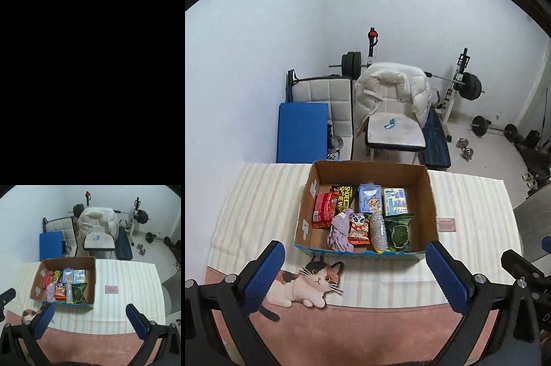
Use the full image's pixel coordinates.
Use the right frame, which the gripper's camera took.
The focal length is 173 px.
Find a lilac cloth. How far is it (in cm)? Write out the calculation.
Location: (339, 235)
Opposite edges: (340, 251), (340, 213)
Size in the image = 251 − 213 = 38 px
Actual size ≈ 9.5 cm
Depth = focal length × actual size ÷ size in the image = 173 × 9.5 ÷ 38 = 43.2 cm
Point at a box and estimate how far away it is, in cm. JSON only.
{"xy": [431, 203], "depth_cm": 42.6}
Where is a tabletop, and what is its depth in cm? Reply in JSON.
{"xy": [263, 203], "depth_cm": 53.9}
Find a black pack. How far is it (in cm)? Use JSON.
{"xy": [344, 195], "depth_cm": 51.2}
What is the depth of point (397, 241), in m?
0.427
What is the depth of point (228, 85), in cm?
42.9
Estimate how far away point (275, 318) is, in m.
0.346
